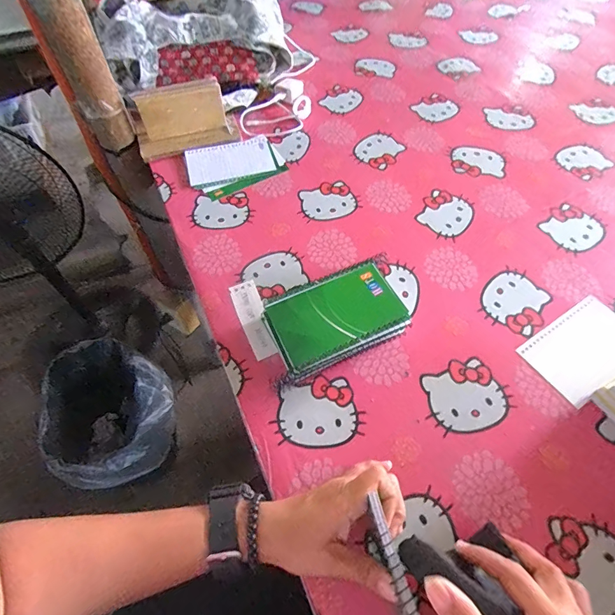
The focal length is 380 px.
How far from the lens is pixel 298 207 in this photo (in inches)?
21.43

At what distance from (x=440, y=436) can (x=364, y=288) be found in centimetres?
16.7

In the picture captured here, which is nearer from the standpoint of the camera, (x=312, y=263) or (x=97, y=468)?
(x=312, y=263)

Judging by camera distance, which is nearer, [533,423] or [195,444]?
[533,423]

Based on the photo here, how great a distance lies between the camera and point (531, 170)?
0.580m

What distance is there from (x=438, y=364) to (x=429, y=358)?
0.011 metres

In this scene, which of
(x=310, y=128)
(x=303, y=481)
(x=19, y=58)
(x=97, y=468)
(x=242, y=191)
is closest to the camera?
(x=303, y=481)

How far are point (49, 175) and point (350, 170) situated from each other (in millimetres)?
608

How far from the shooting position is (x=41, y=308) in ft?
4.516

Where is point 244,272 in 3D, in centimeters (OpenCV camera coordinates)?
(-8.0, -4.5, 48.7)

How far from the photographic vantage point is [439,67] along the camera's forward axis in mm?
742

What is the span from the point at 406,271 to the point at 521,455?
23.4 cm

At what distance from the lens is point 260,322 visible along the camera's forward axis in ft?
1.466

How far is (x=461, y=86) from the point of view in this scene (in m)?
0.709

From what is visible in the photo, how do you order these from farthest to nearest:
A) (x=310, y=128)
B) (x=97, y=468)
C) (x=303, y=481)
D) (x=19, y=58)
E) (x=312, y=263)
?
1. (x=19, y=58)
2. (x=97, y=468)
3. (x=310, y=128)
4. (x=312, y=263)
5. (x=303, y=481)

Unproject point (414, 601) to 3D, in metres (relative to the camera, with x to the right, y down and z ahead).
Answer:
(0.087, 0.237, 0.310)

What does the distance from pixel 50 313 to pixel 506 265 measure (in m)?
1.479

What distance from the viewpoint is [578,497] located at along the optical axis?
0.344 meters

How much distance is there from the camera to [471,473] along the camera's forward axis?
35.8cm

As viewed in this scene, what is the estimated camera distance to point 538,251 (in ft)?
1.622

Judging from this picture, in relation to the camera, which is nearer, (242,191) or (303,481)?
(303,481)

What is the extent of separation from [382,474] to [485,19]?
1.008m

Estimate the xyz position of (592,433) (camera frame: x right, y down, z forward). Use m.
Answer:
(0.277, 0.123, 0.373)
